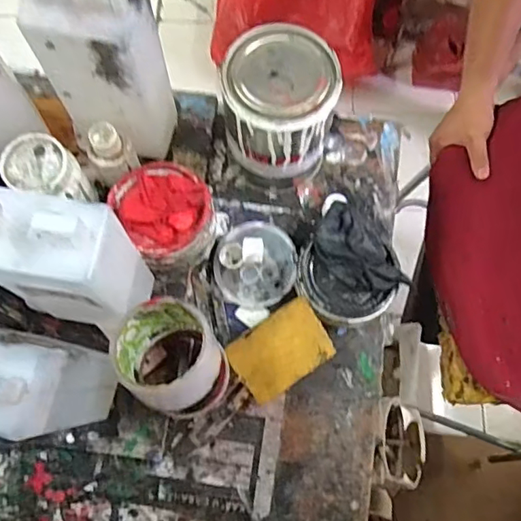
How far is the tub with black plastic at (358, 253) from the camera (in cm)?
55.7
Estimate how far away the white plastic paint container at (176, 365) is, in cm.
49.9
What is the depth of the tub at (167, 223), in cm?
55.1
